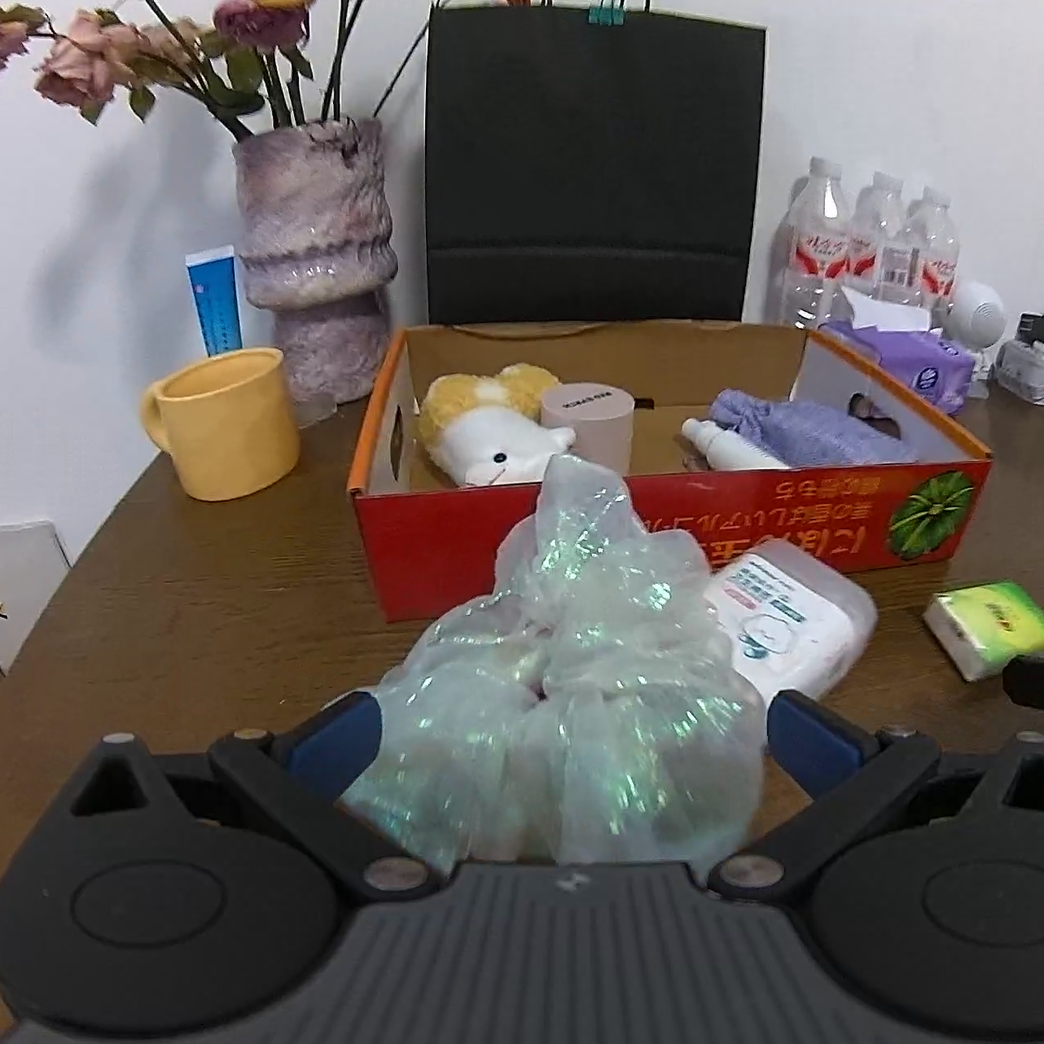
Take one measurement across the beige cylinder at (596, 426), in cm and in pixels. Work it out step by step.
Physical size ~ 5.4 cm
Edges: (541, 419), (633, 432)
Apparent size = sqrt((633 - 541)**2 + (432 - 419)**2) = 93 px
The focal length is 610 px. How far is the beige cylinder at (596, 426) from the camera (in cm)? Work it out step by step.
Distance = focal length * physical size / apparent size = 610 * 5.4 / 93 = 35.4 cm
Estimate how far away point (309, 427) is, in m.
0.444
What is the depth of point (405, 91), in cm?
41.2
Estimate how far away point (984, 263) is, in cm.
55.9
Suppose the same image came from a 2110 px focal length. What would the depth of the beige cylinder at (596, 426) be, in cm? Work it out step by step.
Distance = focal length * physical size / apparent size = 2110 * 5.4 / 93 = 122.5 cm
